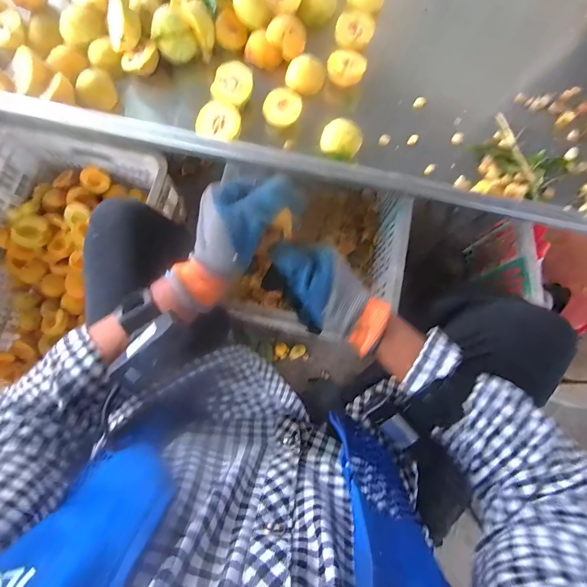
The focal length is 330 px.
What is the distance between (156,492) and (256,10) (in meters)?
0.602

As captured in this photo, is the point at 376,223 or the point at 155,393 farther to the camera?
the point at 376,223

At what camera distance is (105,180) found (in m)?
0.688

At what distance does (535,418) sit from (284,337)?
57.6 centimetres

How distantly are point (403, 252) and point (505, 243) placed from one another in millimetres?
264

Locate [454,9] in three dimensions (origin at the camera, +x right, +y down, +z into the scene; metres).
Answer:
(0.339, -0.600, 0.674)

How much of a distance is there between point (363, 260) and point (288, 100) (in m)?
0.397

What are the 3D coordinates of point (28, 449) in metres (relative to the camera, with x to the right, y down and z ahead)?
(-0.191, 0.112, 0.240)

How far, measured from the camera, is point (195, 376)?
0.402m

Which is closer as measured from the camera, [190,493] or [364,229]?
[190,493]

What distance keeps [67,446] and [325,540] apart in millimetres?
223

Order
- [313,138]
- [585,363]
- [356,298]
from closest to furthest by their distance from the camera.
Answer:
[356,298] < [313,138] < [585,363]

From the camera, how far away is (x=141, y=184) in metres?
0.719

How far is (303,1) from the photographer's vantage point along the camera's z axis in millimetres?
479

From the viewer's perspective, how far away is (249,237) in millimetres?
287

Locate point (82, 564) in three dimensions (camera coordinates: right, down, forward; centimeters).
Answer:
(-9.7, 12.5, 15.5)

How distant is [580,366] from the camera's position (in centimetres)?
70.2

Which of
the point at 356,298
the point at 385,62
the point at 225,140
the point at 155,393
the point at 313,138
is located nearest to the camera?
the point at 356,298

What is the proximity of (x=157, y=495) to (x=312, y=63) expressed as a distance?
1.760 ft

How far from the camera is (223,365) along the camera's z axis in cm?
42.1

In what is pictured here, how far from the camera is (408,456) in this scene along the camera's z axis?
0.372 meters

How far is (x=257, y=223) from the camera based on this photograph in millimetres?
285

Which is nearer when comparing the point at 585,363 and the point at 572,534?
the point at 572,534
